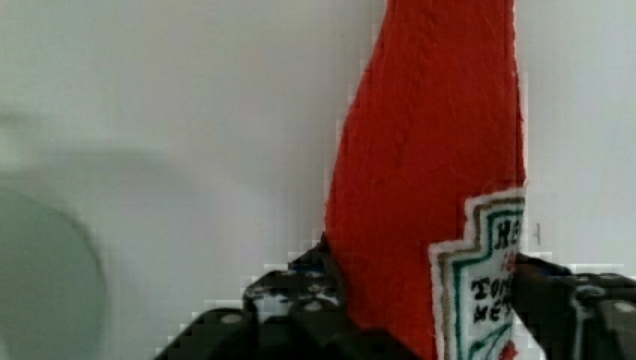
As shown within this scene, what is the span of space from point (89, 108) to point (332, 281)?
12.0 centimetres

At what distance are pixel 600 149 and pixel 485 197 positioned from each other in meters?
0.07

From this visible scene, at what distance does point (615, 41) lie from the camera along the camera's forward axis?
0.19m

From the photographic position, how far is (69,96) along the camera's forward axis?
179 millimetres

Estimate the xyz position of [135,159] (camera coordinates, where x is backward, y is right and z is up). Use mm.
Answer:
(-180, -73, 6)

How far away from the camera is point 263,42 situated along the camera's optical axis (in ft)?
0.60

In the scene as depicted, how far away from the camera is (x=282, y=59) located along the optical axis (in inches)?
7.30

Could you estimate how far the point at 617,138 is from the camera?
19.3 centimetres

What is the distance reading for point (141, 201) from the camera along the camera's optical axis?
7.06 inches

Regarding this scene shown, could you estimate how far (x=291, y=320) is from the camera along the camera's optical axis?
0.11m

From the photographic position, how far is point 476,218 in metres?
0.15

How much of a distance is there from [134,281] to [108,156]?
4.9 centimetres

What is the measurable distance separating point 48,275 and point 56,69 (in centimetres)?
7.9

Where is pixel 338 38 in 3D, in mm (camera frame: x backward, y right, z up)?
(-188, 5, 56)

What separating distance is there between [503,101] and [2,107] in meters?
0.18

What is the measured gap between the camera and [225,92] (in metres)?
0.18

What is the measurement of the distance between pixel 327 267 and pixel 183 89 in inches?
3.69

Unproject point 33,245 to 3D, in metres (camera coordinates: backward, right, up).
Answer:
(-0.176, -0.111, -0.027)
